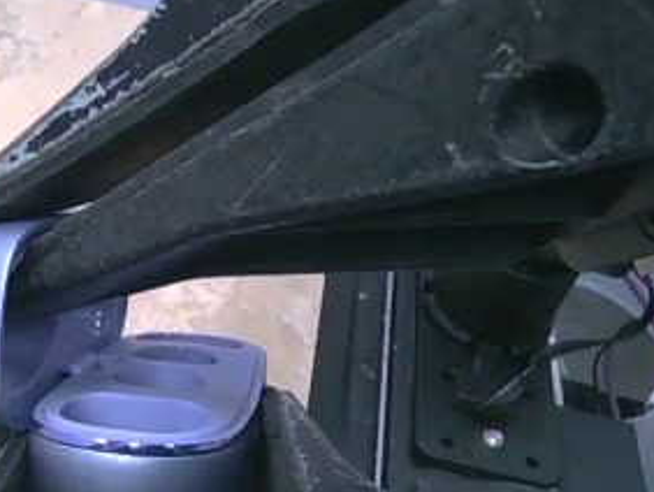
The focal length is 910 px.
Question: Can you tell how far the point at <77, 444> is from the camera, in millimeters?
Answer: 104 millimeters

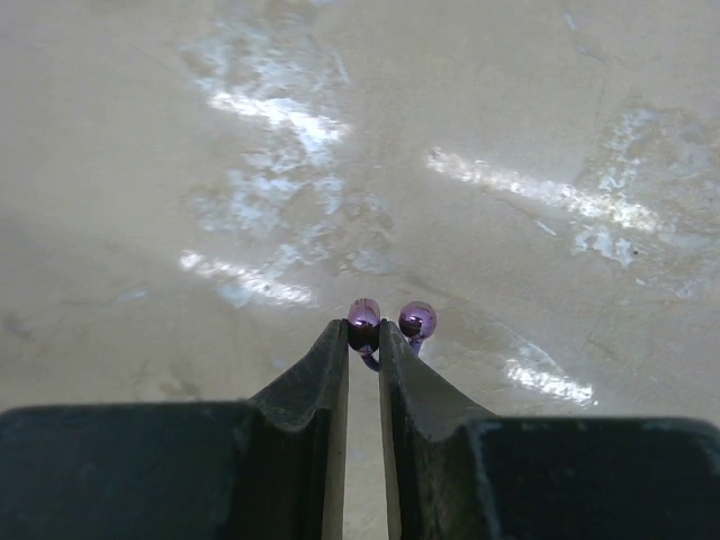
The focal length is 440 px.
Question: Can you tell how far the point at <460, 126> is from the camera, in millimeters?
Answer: 226 millimeters

